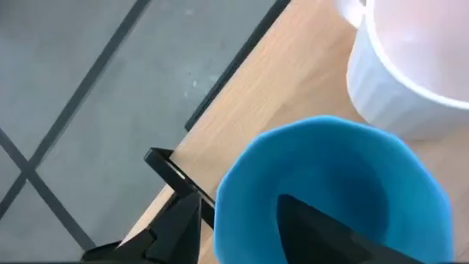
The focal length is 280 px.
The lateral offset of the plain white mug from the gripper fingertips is 12.7 centimeters right.
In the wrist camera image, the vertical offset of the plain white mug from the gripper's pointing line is 4.9 centimeters up.
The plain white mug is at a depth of 18.7 centimeters.
